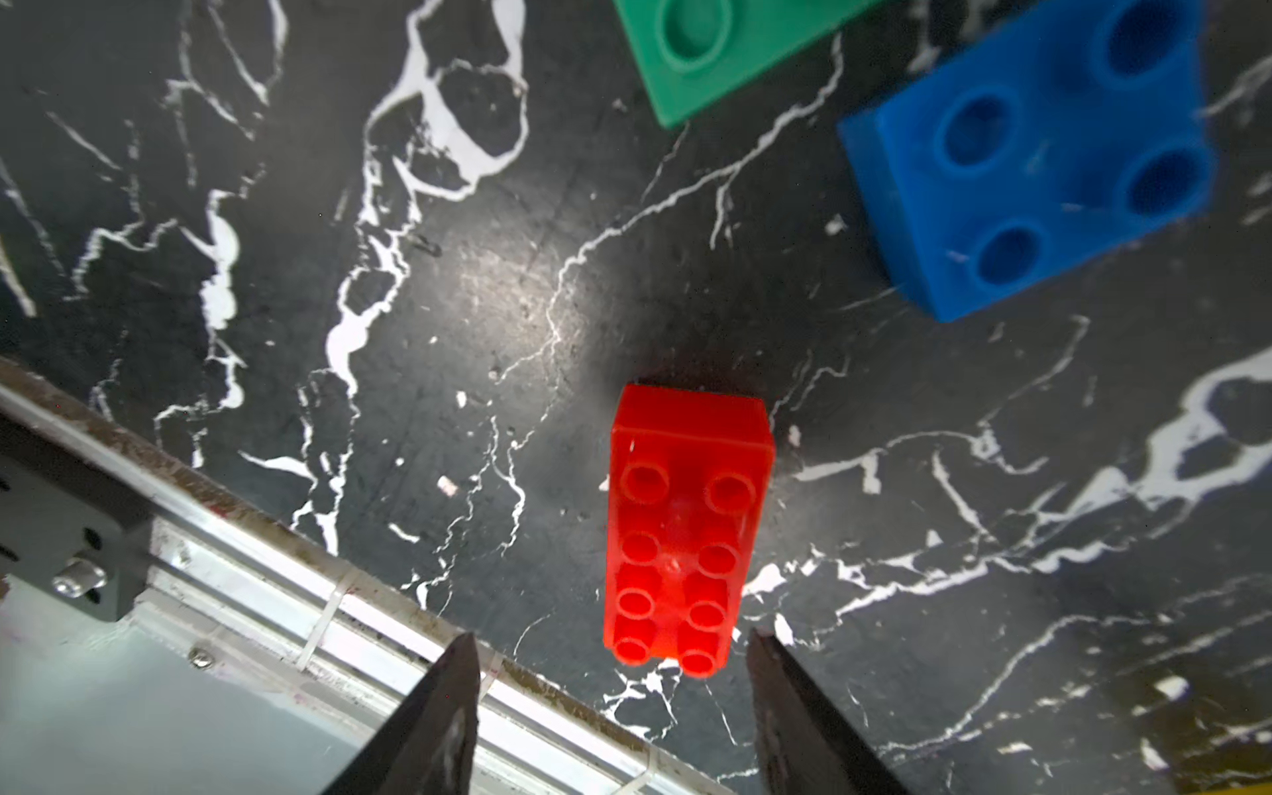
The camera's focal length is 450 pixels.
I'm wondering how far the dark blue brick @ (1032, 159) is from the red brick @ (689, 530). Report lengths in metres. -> about 0.075 m
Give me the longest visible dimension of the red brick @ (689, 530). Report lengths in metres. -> about 0.061 m
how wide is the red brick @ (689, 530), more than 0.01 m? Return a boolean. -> true
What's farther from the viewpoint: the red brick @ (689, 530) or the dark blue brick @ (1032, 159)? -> the red brick
